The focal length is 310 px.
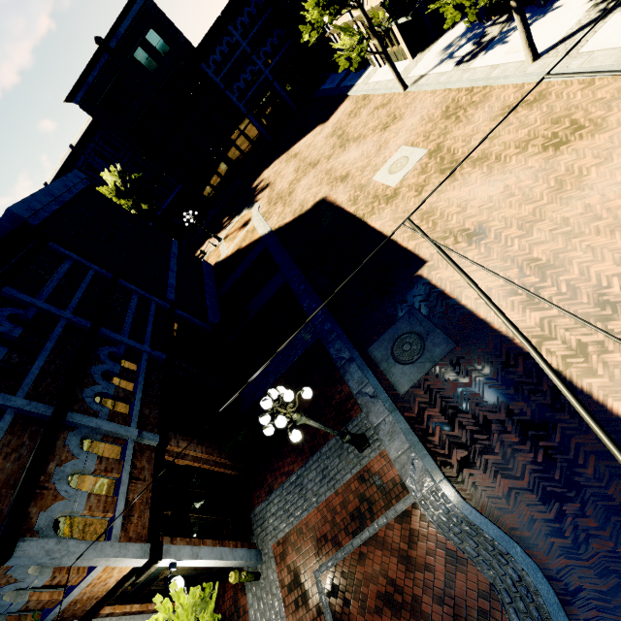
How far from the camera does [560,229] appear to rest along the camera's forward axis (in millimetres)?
7957

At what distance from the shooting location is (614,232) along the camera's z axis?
7094 mm

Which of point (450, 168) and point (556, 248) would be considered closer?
point (556, 248)

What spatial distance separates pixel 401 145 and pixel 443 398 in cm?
1274

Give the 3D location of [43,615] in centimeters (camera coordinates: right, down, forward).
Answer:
(-613, 699, 712)

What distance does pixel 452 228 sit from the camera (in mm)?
10391

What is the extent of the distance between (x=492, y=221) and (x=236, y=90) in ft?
102

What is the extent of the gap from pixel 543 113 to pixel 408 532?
514 inches

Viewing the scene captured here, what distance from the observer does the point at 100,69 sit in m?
27.2

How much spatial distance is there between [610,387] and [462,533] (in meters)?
4.00

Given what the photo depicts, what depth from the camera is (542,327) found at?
7.13 m

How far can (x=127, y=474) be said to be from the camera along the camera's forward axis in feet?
26.3

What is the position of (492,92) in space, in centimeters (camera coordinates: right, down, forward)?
(732, -876, 1248)

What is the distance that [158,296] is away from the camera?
53.6 feet

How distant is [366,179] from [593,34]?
8900 millimetres

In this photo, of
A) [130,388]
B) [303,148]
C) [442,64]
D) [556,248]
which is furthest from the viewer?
[303,148]

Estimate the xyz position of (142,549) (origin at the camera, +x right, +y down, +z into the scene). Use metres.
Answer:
(-3.77, 5.35, 6.95)

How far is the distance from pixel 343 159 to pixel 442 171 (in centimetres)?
839

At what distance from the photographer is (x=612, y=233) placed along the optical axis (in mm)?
7113

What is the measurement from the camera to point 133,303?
45.7 ft

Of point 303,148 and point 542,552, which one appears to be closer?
point 542,552

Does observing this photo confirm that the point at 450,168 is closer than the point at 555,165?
No

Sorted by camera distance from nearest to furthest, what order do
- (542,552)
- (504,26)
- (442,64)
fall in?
(542,552), (504,26), (442,64)
